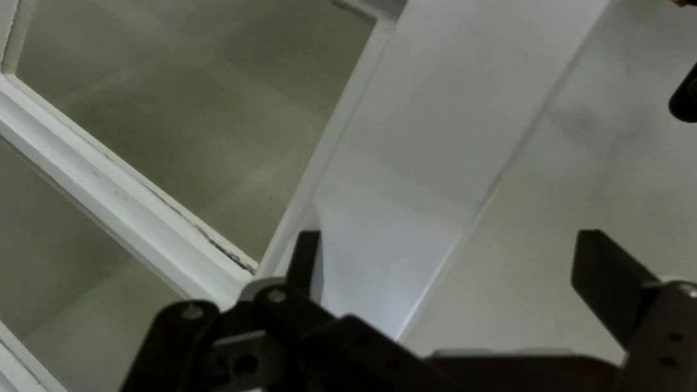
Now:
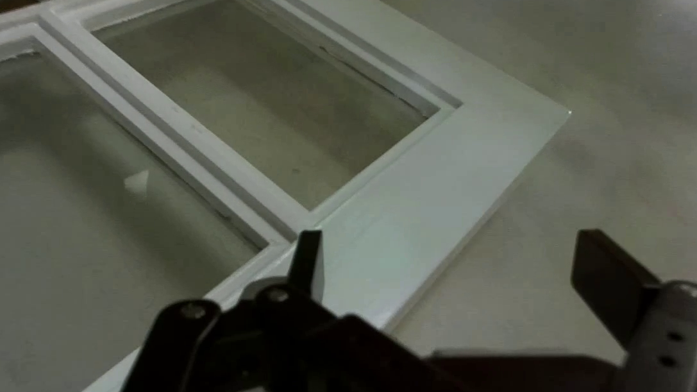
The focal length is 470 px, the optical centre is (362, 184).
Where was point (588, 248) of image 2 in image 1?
on the gripper
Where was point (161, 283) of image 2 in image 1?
hidden
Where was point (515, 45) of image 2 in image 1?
hidden
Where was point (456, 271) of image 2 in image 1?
[483, 248]
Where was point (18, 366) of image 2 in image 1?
hidden
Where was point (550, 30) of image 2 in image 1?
out of view
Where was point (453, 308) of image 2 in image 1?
[481, 276]
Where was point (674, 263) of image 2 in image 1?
[658, 209]
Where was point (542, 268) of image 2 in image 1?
[547, 234]
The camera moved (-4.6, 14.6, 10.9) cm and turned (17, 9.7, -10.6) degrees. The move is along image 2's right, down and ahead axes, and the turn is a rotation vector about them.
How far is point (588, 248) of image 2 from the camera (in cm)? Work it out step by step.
Match in image 1: it moves with the camera, so can't triangulate
Depth ≈ 15.0 cm
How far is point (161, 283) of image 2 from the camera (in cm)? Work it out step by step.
Match in image 1: hidden, so can't triangulate
Depth ≈ 25.4 cm
